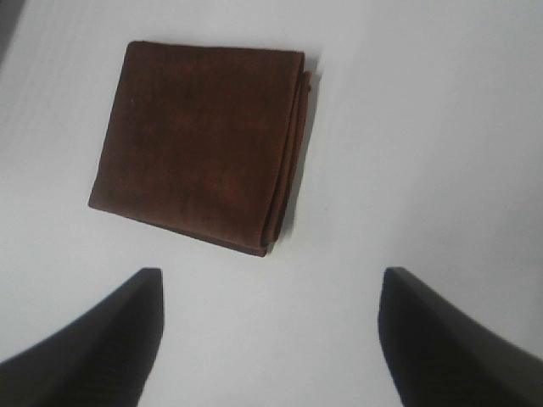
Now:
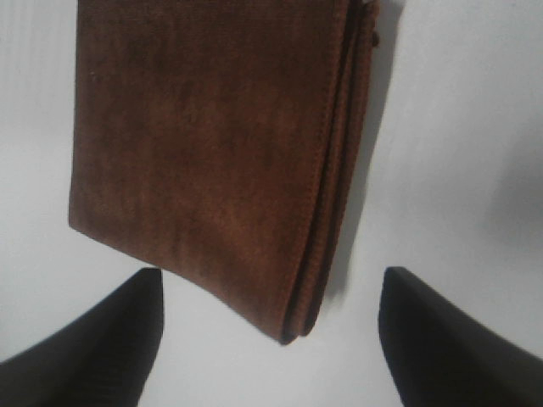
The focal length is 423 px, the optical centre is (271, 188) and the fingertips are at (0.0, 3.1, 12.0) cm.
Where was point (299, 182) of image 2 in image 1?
[270, 157]
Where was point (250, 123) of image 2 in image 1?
[242, 126]
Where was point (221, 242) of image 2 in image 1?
[218, 198]
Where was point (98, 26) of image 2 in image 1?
[142, 74]
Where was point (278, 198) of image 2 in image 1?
[258, 168]
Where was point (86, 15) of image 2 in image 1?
[134, 68]
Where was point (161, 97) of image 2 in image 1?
[183, 113]
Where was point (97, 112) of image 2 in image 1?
[131, 124]
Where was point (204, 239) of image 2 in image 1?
[206, 198]
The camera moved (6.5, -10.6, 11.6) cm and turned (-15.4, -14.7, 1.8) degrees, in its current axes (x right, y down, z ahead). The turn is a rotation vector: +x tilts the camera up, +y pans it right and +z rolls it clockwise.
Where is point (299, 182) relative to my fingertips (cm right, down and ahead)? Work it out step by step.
Same point in image 1: (270, 157)
Lens distortion: small
Corrected for the turn = (270, 157) rotated by (15.4, 14.7, -1.8) degrees = (382, 32)
Disparity in y = 32 − 182 = -150 px
Pixels from centre = 32 − 188 = -156 px
Depth = (focal length × move down − pixels from centre × move ahead) ÷ disparity = (423 × (-10.6) − (-156) × 11.6) ÷ (-150) = (-4483.8 − (-1809.6)) ÷ (-150) = -2674.2 ÷ (-150) = 17.8 cm
Right of the camera = (x − centre x) × depth ÷ focal length = (299 − 271) × 17.8 ÷ 423 = 1.2 cm
Down from the camera = (y − centre y) × depth ÷ focal length = (182 − 188) × 17.8 ÷ 423 = -0.3 cm
From the fingertips = (right, down, depth) − fingertips = (1.2, -0.3, 17.8) − (0.0, 3.1, 12.0) = (1.2, -3.4, 5.8) cm
Between the fingers? no
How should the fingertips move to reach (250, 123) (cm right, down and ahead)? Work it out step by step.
Same point in image 1: (242, 126)
Lens distortion: small
Corrected for the turn = (242, 126) rotated by (15.4, 14.7, -1.8) degrees = (350, -1)
Disparity in y = -1 − 123 = -124 px
Pixels from centre = -1 − 188 = -189 px
Depth = (focal length × move down − pixels from centre × move ahead) ÷ disparity = (423 × (-10.6) − (-189) × 11.6) ÷ (-124) = (-4483.8 − (-2192.4)) ÷ (-124) = -2291.4 ÷ (-124) = 18.5 cm
Right of the camera = (x − centre x) × depth ÷ focal length = (250 − 271) × 18.5 ÷ 423 = -0.9 cm
Down from the camera = (y − centre y) × depth ÷ focal length = (123 − 188) × 18.5 ÷ 423 = -2.8 cm
From the fingertips = (right, down, depth) − fingertips = (-0.9, -2.8, 18.5) − (0.0, 3.1, 12.0) = (-0.9, -5.9, 6.5) cm
Between the fingers? no
